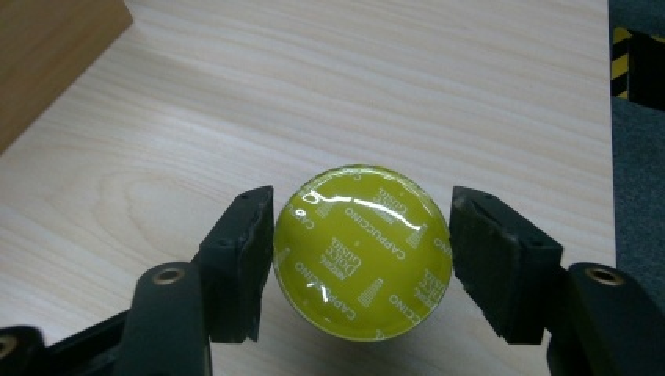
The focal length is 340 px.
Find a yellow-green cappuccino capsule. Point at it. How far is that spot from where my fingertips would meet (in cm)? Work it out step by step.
Where the fingertips would meet: pixel (358, 207), depth ≈ 11.2 cm
Yellow-green cappuccino capsule: pixel (363, 260), depth ≈ 8.5 cm
Forward = object depth - fingertip depth = 8.5 - 11.2 = -2.7 cm
Right of the fingertips ≈ -0.1 cm
Down from the fingertips ≈ 1.2 cm
Total distance = √(forward² + right² + down²) = √((-2.7)² + (-0.1)² + 1.2²) = 3.0 cm
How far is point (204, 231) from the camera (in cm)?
14.4
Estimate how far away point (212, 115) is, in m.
0.173
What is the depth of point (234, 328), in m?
0.068
